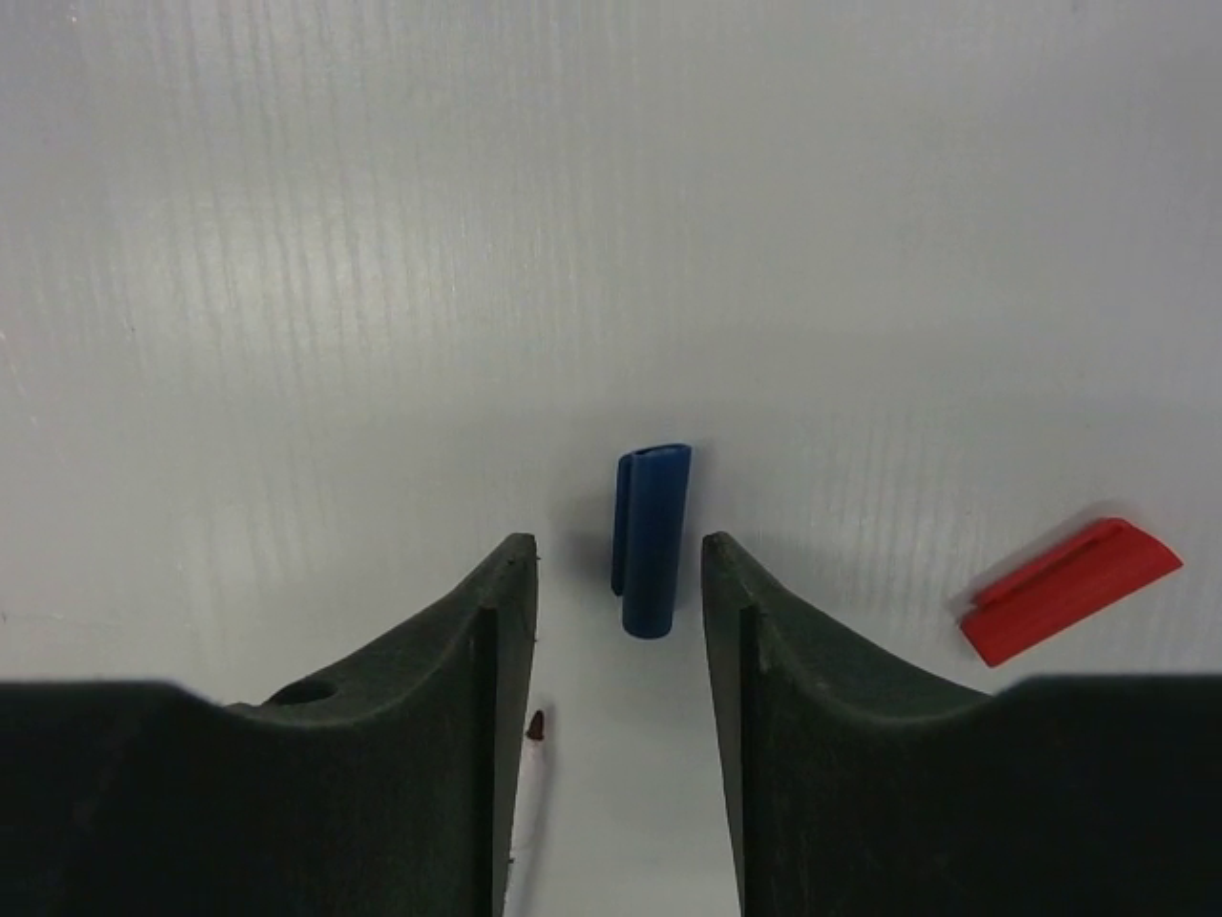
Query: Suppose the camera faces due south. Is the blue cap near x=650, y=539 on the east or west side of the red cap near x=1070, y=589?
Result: east
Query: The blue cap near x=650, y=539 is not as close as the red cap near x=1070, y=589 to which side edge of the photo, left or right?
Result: right
